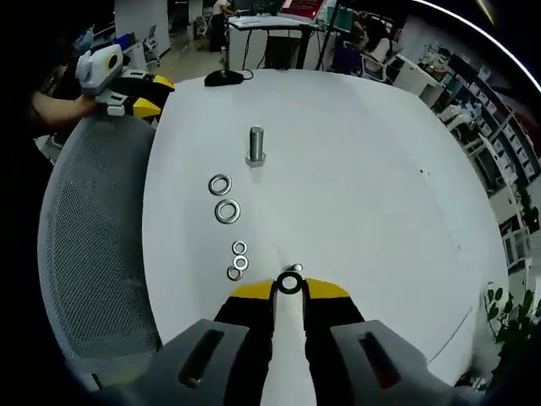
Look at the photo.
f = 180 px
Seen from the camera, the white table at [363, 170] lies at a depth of 0.30 m.
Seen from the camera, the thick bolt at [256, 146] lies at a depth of 0.24 m.
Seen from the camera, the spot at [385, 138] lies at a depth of 0.37 m.
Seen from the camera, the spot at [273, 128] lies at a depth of 0.33 m.
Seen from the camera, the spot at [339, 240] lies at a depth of 0.24 m.
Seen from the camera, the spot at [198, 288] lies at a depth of 0.19 m.
